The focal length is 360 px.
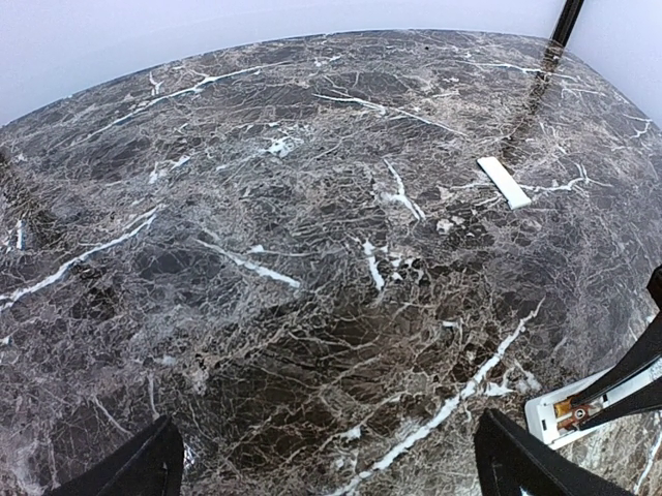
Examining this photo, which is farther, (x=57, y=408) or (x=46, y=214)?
(x=46, y=214)

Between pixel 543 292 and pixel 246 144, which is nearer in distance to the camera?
pixel 543 292

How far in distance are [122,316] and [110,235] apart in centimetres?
7.6

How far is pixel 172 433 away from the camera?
8.7 cm

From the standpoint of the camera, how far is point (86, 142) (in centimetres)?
31.8

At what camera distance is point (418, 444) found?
17.9 cm

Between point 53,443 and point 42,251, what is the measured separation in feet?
0.53

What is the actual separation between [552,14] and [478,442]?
922 mm

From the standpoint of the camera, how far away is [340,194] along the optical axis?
28.1 centimetres

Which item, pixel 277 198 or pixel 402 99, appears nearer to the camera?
pixel 277 198

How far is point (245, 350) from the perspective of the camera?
0.21m

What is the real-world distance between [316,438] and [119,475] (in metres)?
0.14

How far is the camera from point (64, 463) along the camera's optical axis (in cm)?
15.5

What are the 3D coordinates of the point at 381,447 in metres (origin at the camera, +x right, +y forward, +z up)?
(0.033, 0.179, -0.113)

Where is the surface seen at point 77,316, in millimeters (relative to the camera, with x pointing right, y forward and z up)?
(-178, 212, -49)

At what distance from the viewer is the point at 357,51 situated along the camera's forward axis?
433 mm

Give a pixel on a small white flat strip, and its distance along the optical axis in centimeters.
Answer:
(504, 181), 29.8 centimeters

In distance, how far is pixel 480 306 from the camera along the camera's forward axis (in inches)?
9.07
